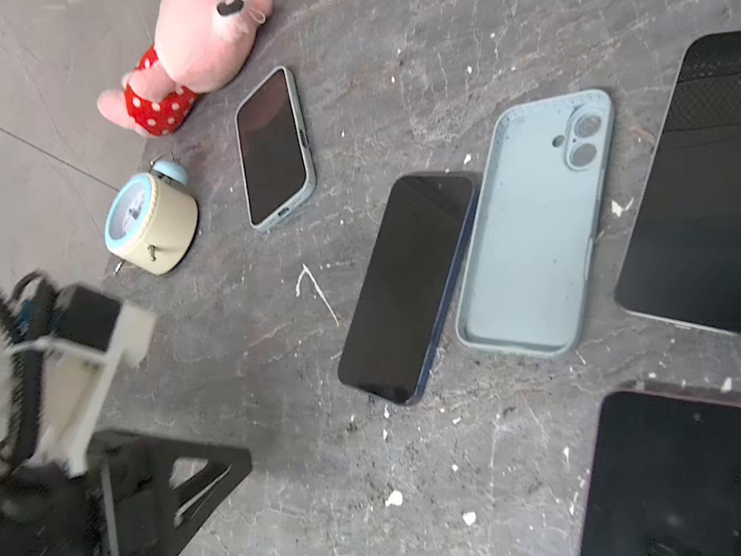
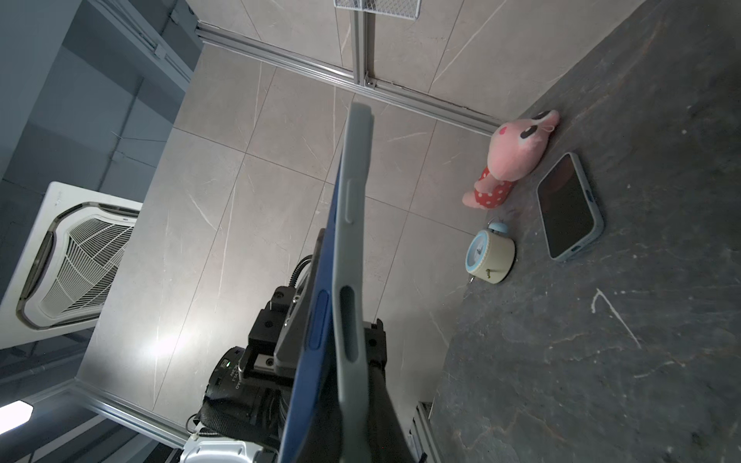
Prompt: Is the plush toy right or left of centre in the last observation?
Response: Right

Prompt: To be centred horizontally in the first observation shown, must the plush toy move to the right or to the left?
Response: Right

